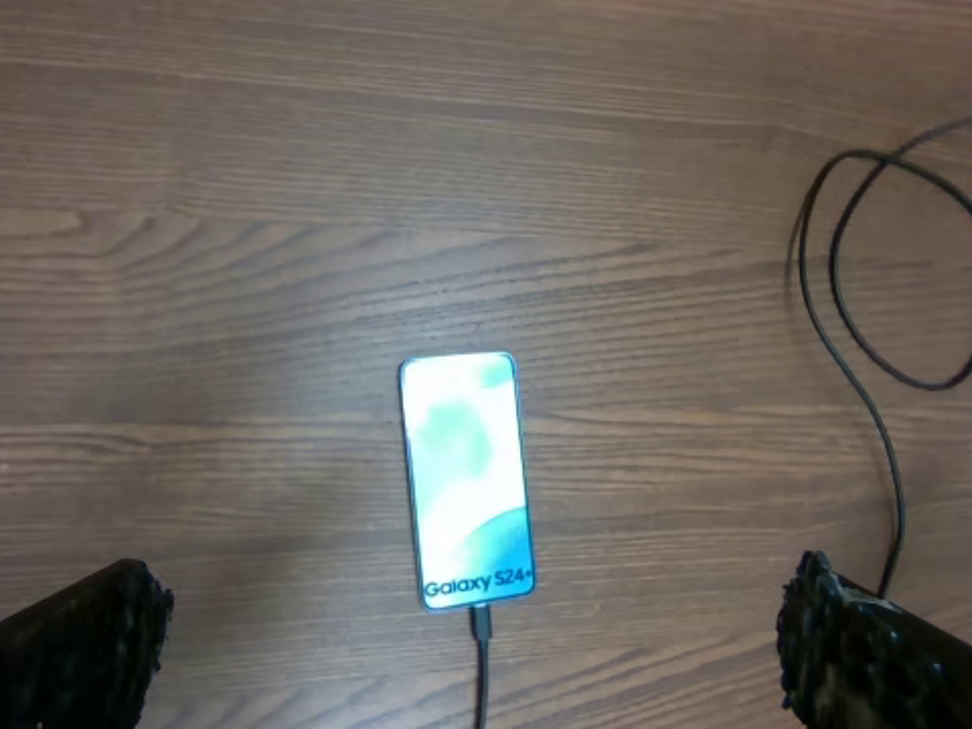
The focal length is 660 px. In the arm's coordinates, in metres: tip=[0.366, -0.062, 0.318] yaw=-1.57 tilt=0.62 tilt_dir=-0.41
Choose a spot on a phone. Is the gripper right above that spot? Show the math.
Phone: at (460, 391)
Spot straight below the gripper: (331, 473)
Offset right in the image ≈ 0.078 m
Offset up in the image ≈ 0.052 m
Image right, in the arm's axes = (cos(yaw), sin(yaw)) = (cos(-1.57), sin(-1.57)) = (0.001, -1.000)
Image up, in the arm's axes = (-sin(yaw), cos(yaw)) = (1.000, 0.001)
Move = offset right × image right + offset up × image up = 0.078 × (0.001, -1.000) + 0.052 × (1.000, 0.001) = (0.052, -0.078) m
Target = tip + move = (0.366, -0.062) + (0.052, -0.078) = (0.418, -0.140) m
Length of the move = √(0.052² + (-0.078)²) = 0.094 m
Lined up (within 0.02 m)? 0.094 ≥ 0.02, so no
